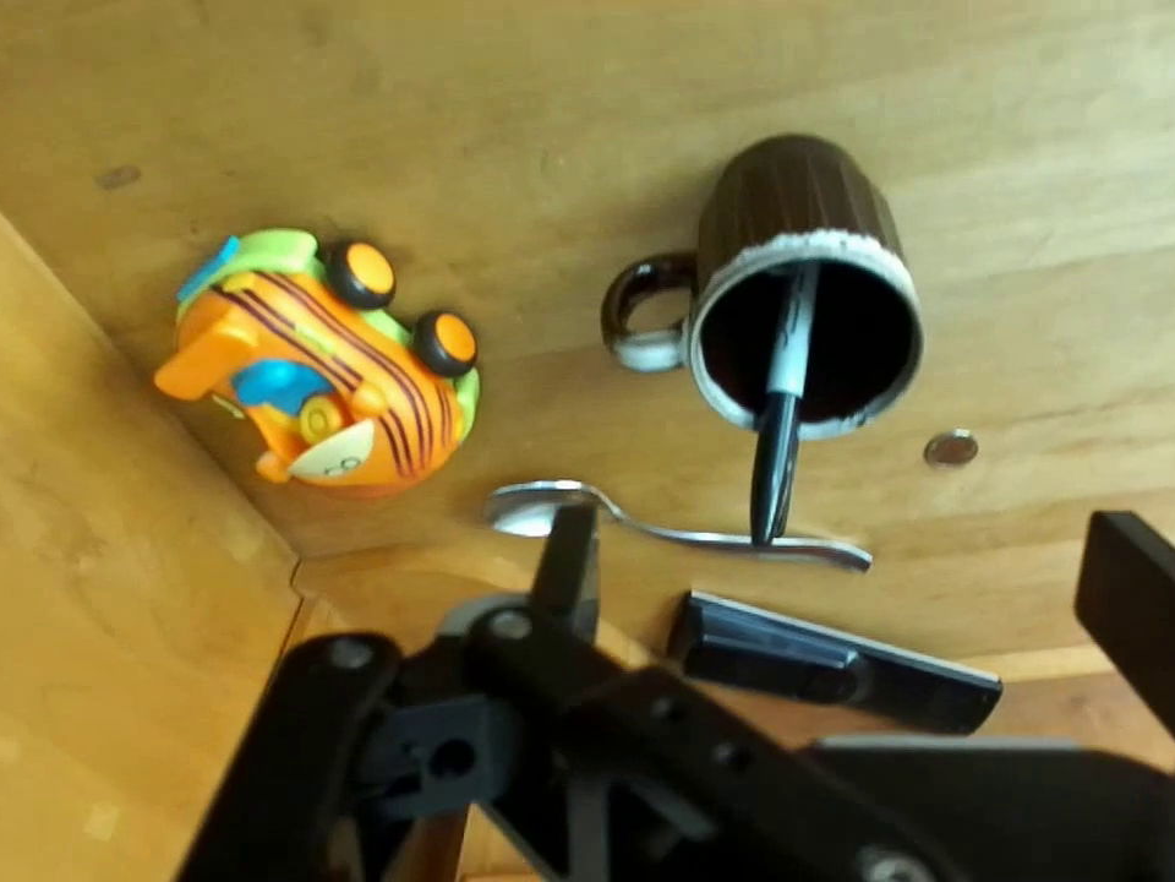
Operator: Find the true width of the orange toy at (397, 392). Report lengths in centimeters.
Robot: 7.7 cm
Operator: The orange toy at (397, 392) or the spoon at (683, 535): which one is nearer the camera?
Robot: The orange toy.
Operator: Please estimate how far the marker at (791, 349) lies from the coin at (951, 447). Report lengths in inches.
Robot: About 6.7 in, straight-line.
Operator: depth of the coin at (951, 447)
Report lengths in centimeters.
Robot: Somewhere near 42.1 cm.
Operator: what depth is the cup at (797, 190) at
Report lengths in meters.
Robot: Depth: 0.276 m.
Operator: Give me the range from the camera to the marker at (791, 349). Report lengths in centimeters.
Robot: I'd say 28.3 cm.
